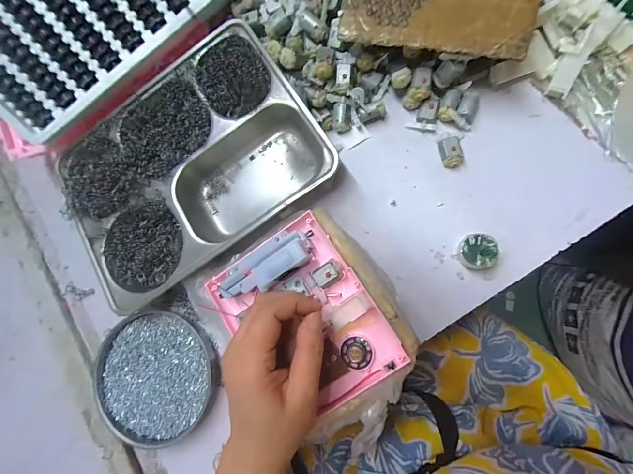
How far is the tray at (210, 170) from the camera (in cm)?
34.4
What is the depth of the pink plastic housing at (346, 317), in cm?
29.0
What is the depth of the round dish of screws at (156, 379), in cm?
33.8
